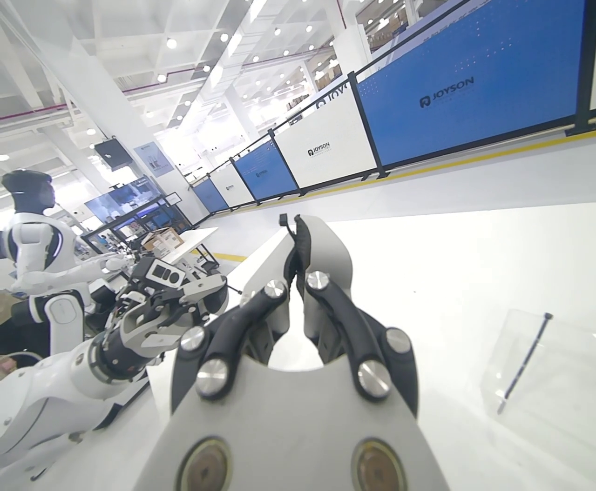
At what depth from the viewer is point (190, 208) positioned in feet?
16.909

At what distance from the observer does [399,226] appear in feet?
1.584

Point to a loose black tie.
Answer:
(526,360)

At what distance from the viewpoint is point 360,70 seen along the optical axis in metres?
2.043

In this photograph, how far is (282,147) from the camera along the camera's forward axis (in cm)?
310.6

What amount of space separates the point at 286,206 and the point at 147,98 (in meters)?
5.693

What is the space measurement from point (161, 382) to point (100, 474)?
1.421m

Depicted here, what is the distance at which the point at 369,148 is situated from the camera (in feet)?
7.957

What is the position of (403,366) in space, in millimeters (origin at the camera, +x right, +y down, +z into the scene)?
(32, 41, 65)

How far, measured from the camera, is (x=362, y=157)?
253.4 cm

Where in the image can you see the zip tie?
[284,217]

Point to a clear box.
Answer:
(562,354)

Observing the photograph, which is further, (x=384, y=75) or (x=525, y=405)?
(x=384, y=75)

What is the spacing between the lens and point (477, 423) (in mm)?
186

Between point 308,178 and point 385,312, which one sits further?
point 308,178

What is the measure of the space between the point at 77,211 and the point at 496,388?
6572mm

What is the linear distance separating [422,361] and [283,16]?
7.955m

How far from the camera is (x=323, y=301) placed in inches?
3.19

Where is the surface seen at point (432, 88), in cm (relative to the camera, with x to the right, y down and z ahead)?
(113.0, -126.2, 181.0)

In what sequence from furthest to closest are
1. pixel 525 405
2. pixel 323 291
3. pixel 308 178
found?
1. pixel 308 178
2. pixel 525 405
3. pixel 323 291
